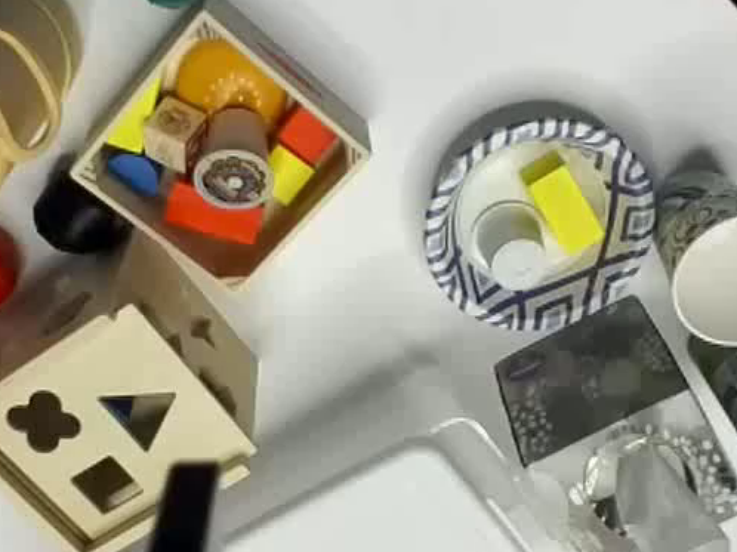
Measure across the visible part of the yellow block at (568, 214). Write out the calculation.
True size ~ 6.6 cm
Opposite edges: (536, 161), (587, 246)
Apparent size = sqrt((587 - 536)**2 + (246 - 161)**2) = 99 px
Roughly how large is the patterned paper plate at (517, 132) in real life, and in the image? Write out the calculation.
True size ~ 15.3 cm
Opposite edges: (425, 216), (653, 216)
Apparent size = 653 - 425 = 228 px
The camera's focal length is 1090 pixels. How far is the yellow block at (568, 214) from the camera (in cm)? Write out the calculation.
Distance = focal length * true size / apparent size = 1090 * 6.6 / 99 = 72.7 cm
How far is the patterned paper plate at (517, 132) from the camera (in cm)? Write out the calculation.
Distance = focal length * true size / apparent size = 1090 * 15.3 / 228 = 73.1 cm
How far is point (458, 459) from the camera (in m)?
0.72
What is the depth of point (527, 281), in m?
0.74
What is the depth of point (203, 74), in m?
0.68
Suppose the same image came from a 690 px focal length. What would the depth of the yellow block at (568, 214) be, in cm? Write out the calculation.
Distance = focal length * true size / apparent size = 690 * 6.6 / 99 = 46.0 cm
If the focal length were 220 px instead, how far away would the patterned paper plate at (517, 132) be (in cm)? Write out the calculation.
Distance = focal length * true size / apparent size = 220 * 15.3 / 228 = 14.8 cm
